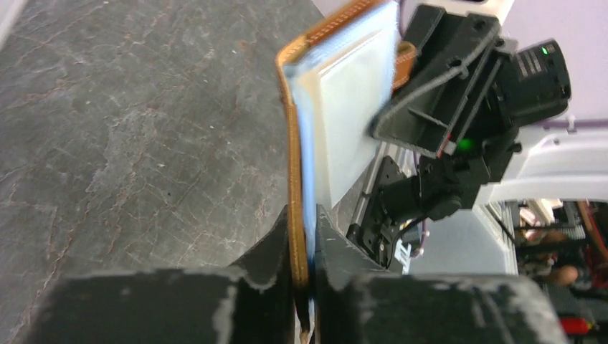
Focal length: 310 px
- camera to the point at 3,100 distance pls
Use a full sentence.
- The distance from the camera to the point at 3,100 is 0.216 m.
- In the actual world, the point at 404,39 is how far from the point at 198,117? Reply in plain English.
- Straight-line distance, the point at 404,39 to the point at 198,117: 0.212 m.
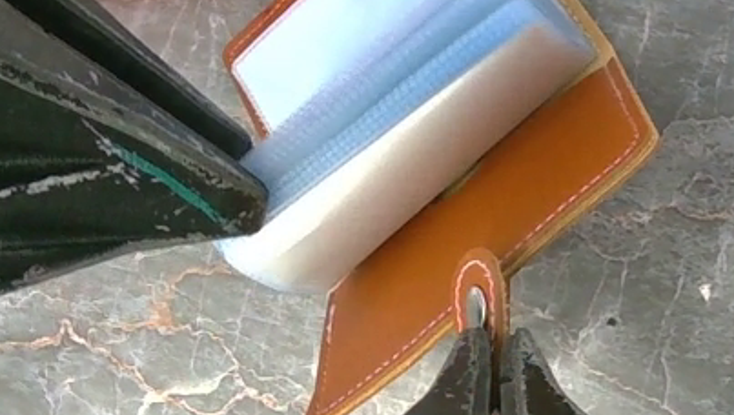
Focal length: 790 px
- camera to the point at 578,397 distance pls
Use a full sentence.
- The distance from the camera to the point at 578,397 is 0.203 m.
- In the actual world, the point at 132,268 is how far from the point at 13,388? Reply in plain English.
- Straight-line distance, the point at 132,268 to the point at 13,388: 0.073 m.
